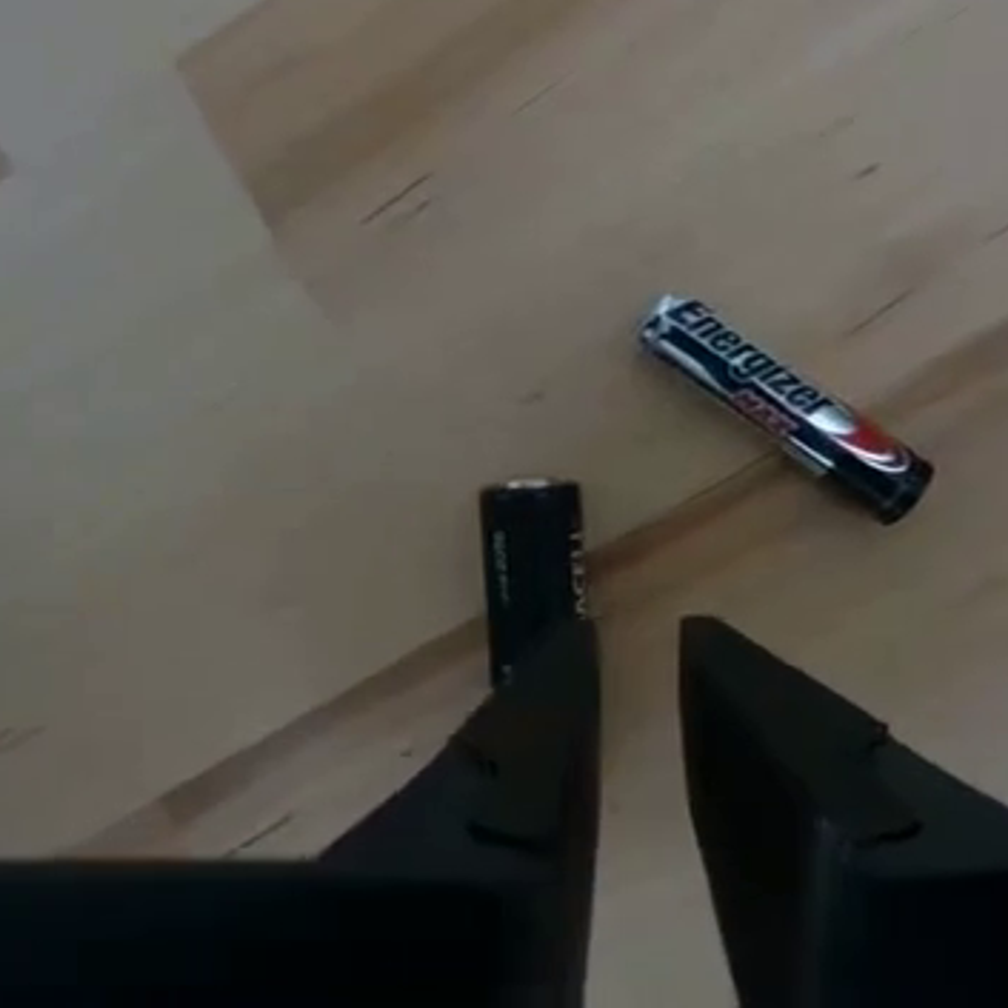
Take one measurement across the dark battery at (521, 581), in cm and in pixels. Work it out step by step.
Actual size ≈ 1.3 cm
Opposite edges: (486, 583), (583, 578)
Apparent size = sqrt((583 - 486)^2 + (583 - 578)^2) = 97 px
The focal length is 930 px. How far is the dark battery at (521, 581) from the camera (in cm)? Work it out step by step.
Depth = focal length * actual size / apparent size = 930 * 1.3 / 97 = 12.5 cm
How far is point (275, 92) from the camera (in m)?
0.13
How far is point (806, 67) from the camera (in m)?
0.13
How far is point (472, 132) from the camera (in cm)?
13.1
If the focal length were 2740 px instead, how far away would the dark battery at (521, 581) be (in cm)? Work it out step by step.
Depth = focal length * actual size / apparent size = 2740 * 1.3 / 97 = 36.7 cm
